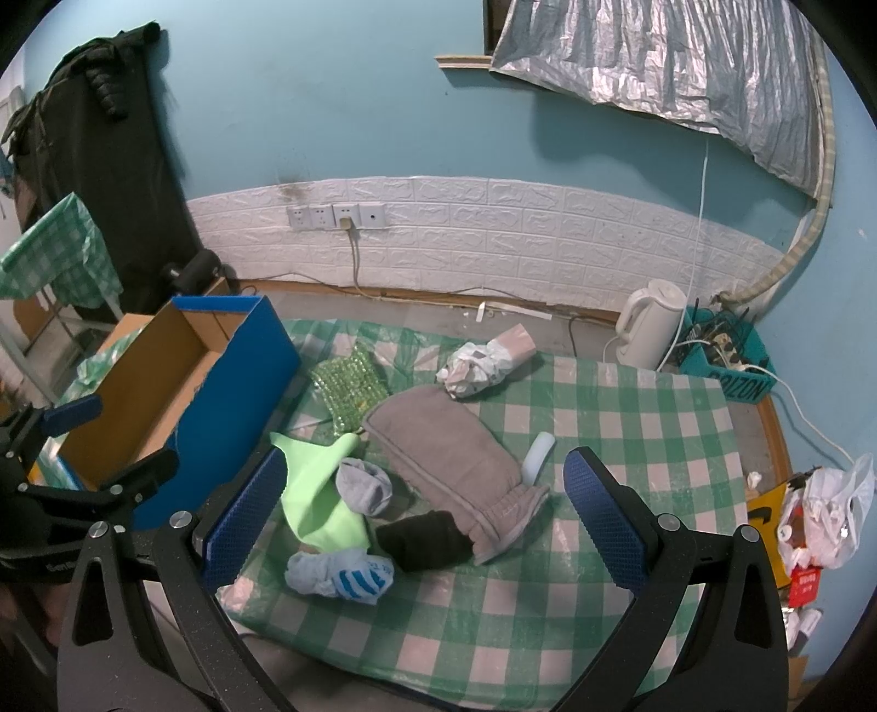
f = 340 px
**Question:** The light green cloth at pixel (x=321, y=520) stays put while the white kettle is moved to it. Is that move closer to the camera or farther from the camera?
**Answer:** closer

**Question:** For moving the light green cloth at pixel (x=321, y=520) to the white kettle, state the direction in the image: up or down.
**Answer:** up

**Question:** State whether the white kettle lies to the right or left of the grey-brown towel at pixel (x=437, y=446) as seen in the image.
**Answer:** right

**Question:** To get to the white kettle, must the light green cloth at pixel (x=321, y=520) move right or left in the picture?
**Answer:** right

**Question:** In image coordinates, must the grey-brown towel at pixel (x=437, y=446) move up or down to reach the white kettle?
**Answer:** up

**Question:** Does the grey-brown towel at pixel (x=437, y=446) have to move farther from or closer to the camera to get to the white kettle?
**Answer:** farther

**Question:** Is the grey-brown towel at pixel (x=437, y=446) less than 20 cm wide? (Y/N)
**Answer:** Y

